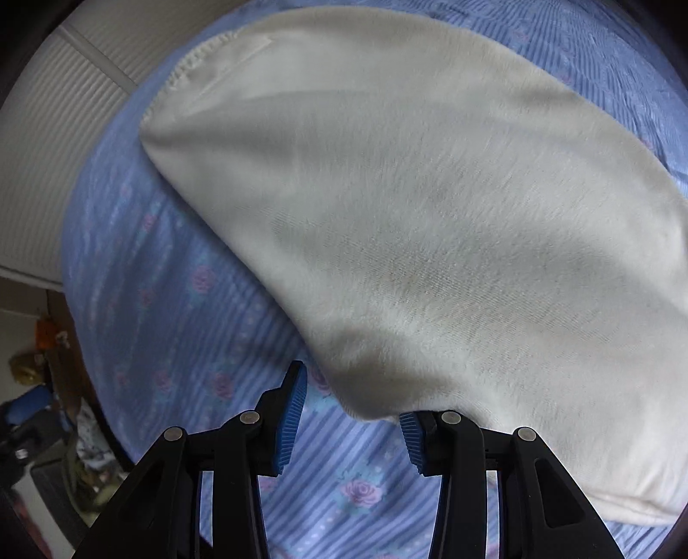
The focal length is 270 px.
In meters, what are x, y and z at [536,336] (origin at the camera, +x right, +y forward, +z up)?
(0.085, 0.097, -0.018)

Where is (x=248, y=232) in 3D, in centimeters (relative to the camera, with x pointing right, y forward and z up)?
(-5.3, 13.3, 3.4)

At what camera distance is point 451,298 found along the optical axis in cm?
10.4

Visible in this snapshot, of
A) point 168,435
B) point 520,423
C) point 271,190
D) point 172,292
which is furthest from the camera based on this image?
point 172,292

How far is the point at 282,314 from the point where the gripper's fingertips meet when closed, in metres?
0.044

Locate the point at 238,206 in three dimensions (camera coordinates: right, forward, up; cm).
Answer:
(-6.3, 13.6, 5.1)

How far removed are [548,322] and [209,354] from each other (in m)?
0.180

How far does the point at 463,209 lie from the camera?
0.108 m

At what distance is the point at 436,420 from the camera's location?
78mm

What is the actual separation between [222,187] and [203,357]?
105 mm

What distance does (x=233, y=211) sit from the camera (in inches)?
5.41

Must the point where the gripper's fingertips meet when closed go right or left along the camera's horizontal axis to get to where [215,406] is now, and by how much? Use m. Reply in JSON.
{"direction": "left", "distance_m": 0.079}

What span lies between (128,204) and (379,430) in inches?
11.69

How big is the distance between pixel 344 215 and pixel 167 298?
0.438ft

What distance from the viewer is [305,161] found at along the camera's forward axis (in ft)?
0.424

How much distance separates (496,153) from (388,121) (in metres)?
0.062

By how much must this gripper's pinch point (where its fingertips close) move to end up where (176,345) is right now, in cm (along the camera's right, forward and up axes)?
(-11.3, 1.6, 0.4)

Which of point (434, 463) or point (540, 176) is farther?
point (540, 176)

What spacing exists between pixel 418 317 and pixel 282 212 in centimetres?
8.3

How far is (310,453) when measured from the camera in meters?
0.117

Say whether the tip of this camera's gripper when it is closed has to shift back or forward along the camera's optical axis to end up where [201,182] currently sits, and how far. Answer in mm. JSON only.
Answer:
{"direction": "forward", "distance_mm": 22}

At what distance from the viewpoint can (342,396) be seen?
0.360ft

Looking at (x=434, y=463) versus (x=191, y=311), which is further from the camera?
(x=191, y=311)

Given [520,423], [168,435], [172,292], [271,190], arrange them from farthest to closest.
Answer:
[172,292] → [271,190] → [520,423] → [168,435]

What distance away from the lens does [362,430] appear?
0.114 metres

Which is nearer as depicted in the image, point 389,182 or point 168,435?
point 168,435

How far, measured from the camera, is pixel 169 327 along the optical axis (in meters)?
0.149
